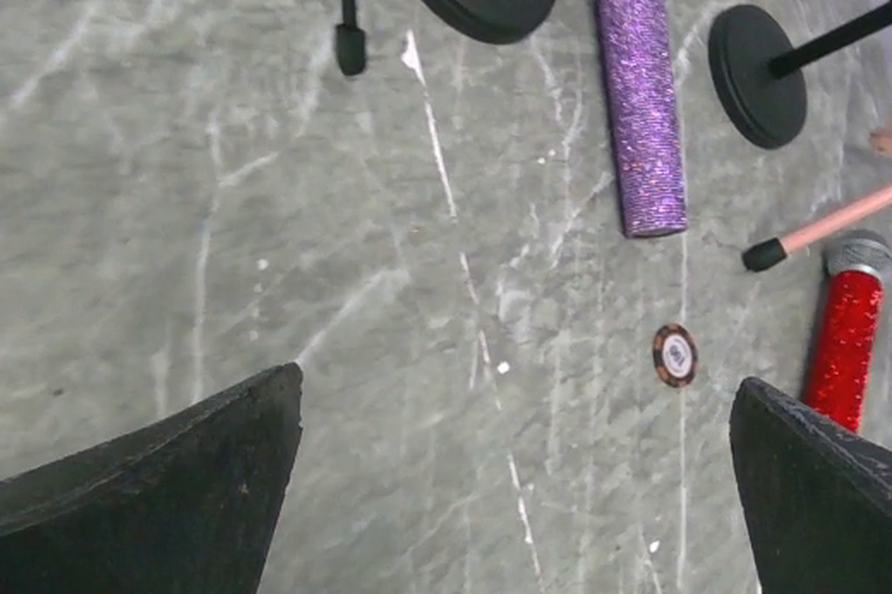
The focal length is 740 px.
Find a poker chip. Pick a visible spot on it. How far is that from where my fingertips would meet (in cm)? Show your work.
Where the fingertips would meet: at (513, 387), depth ≈ 14.9 cm
Poker chip: at (675, 351), depth ≈ 46.0 cm
Ahead = object depth - fingertip depth = 46.0 - 14.9 = 31.1 cm
Right of the fingertips ≈ 8.8 cm
Down from the fingertips ≈ 1.4 cm
Straight-line distance = √(ahead² + right² + down²) = √(31.1² + 8.8² + 1.4²) = 32.4 cm
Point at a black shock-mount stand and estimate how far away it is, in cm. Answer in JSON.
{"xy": [755, 59], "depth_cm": 56.4}
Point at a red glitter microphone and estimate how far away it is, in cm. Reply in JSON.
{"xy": [856, 256], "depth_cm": 57.8}
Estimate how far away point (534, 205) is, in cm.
40.8
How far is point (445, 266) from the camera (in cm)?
36.2
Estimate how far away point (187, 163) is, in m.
0.290
